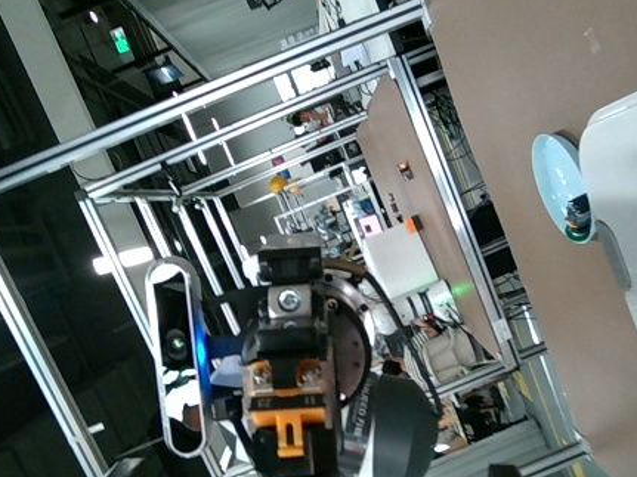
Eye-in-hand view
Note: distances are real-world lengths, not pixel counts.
How far is pixel 281,343 away from pixel 294,49? Round it. Spell it out.
one hundred twenty-two centimetres
Looking at this photo, what's the depth of pixel 294,49? Round it. Spell it out.
one hundred forty-two centimetres
At what distance from the camera does pixel 244,454 appear? Round it. Spell it out.
thirty-four centimetres
In this picture, how far from the camera is pixel 27,333? Round it. Spell it out.
one hundred forty centimetres
